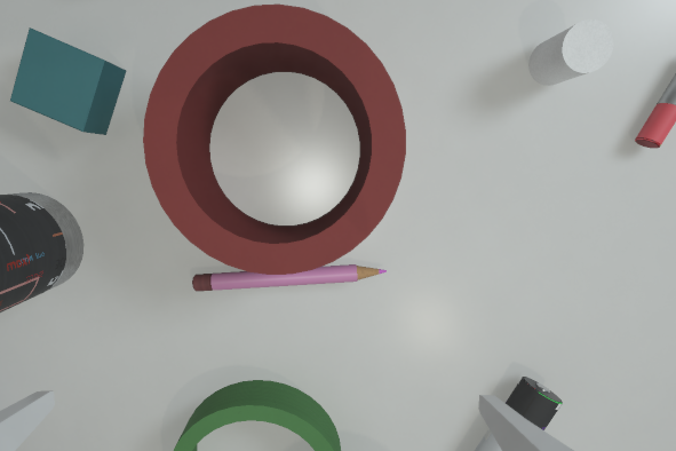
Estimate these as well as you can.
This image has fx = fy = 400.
left or right of the jaws: the cap
Tell me briefly.
=> right
Q: in the gripper's frame, how should the end effector translate to align with the battery at pixel [660, 119]? (in cm) Tell me briefly.
=> Approximately 17.4 centimetres right and 8.3 centimetres up.
Please identify which of the block at pixel [66, 84] and the pen is closest to the gripper fingertips. Answer in a sentence.
=> The pen is nearer.
Which way must you shift to be aligned with the roll of tape at pixel [256, 406]: left or right? Answer in a sentence.
=> The answer is left.
Forward distance along the tool axis, fingertips to the roll of tape at pixel [256, 406]? (in cm) Answer in a sentence.
=> The roll of tape at pixel [256, 406] is 9.2 centimetres ahead.
what correction lines the end effector up with the point at [65, 220]? horizontal and vertical
(in cm) Answer in a sentence.
=> Shift it 11.3 centimetres left and 3.4 centimetres up.
